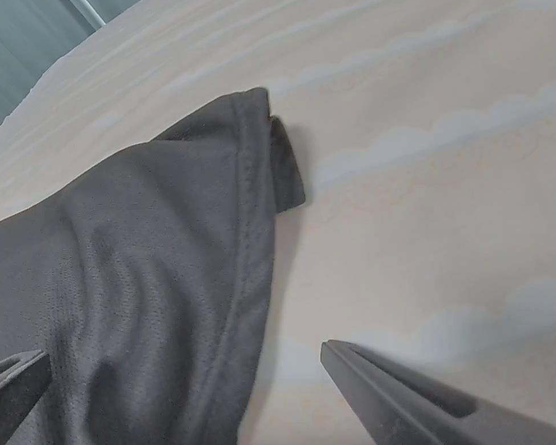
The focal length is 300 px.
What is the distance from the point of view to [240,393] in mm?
90

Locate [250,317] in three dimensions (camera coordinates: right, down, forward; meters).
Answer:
(-0.008, 0.032, 0.099)

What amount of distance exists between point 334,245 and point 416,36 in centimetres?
14.4

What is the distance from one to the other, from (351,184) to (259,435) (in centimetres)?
9.9

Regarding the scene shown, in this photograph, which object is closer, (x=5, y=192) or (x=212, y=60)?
(x=212, y=60)

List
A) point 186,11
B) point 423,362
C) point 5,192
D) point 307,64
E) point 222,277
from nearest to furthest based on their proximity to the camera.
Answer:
point 423,362 → point 222,277 → point 307,64 → point 5,192 → point 186,11

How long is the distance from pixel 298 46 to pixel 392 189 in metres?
0.143

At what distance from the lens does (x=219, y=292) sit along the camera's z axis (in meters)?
0.105

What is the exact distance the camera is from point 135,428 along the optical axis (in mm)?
78

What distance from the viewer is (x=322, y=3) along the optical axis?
23.3 centimetres

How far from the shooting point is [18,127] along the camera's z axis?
52.3cm

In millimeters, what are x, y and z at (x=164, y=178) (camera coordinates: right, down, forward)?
(-52, -21, 130)

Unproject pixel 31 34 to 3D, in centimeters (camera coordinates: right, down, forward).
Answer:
(-133.2, -111.4, 109.6)

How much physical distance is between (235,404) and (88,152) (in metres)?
0.258

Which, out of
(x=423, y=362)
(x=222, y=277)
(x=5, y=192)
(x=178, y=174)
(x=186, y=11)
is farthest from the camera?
(x=186, y=11)

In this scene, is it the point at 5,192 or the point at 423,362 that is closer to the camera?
the point at 423,362

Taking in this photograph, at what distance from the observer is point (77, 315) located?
0.102 metres

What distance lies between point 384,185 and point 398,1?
172 millimetres

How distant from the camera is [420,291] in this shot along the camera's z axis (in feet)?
0.320

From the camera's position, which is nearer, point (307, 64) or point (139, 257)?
point (139, 257)

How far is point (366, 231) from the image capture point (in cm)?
11.5

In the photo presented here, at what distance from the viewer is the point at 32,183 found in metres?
0.259
